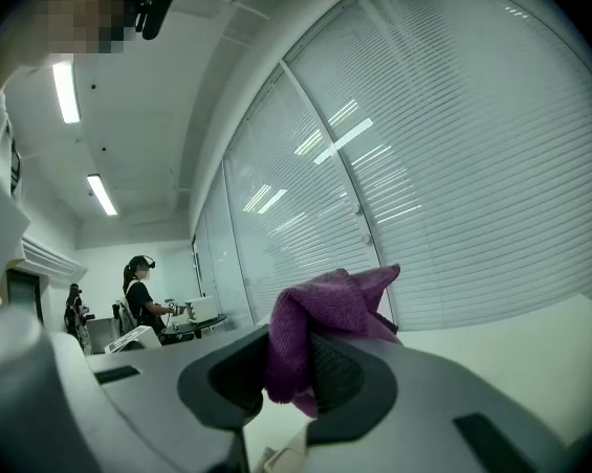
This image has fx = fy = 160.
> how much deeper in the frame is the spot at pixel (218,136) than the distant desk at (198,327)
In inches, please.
Something like 11.3 in.
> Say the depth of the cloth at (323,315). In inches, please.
About 3.5 in.
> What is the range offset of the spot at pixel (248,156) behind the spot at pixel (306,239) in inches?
Just about 16.2 in.
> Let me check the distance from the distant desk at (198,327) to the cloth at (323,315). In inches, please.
Just about 76.8 in.
